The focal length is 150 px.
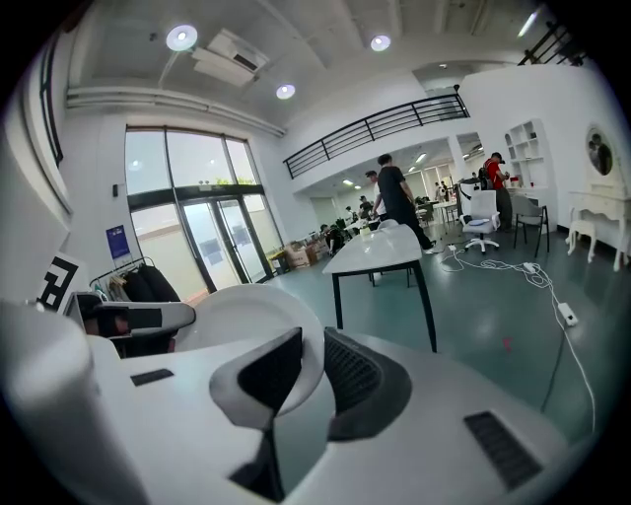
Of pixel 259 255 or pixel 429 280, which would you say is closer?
pixel 429 280

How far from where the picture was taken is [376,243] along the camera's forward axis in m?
1.199

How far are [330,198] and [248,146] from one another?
4511mm

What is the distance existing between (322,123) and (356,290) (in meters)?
5.001

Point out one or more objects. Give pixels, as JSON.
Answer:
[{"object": "plate", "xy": [247, 321]}]

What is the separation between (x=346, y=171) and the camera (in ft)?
13.888

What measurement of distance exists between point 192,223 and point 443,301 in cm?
396.5

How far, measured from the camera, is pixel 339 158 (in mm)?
3958

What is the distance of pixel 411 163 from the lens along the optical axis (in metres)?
4.647

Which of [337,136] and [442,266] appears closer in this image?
[442,266]

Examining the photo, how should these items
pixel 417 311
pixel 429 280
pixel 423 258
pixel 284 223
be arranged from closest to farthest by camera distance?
pixel 417 311
pixel 429 280
pixel 423 258
pixel 284 223

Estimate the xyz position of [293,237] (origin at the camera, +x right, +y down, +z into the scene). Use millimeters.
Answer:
(-704, -563, 4608)

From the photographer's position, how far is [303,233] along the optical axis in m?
5.039

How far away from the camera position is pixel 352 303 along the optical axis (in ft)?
5.588

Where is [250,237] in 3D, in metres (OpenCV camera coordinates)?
(-1.636, -0.454, 3.568)

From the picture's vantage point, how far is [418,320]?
1.077 metres

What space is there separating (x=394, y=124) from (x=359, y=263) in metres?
4.691

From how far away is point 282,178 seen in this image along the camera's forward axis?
458.6cm
